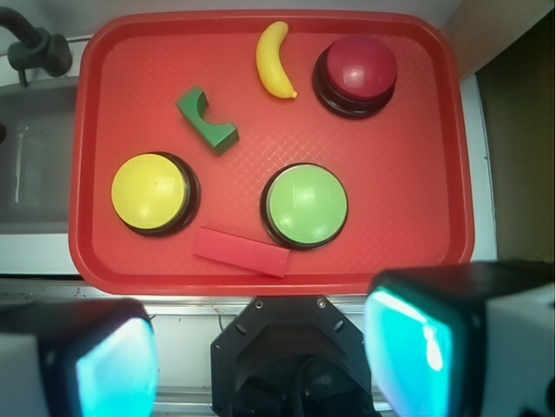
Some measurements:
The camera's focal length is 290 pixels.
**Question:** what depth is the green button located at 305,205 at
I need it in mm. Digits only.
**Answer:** 263

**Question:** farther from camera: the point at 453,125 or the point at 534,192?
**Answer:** point at 453,125

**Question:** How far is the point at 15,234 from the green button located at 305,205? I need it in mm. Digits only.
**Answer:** 313

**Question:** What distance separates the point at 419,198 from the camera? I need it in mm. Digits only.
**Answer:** 301

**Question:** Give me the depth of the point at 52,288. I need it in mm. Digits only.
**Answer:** 289

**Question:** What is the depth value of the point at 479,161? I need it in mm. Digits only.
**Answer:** 313

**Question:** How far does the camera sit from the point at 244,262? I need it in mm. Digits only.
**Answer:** 279

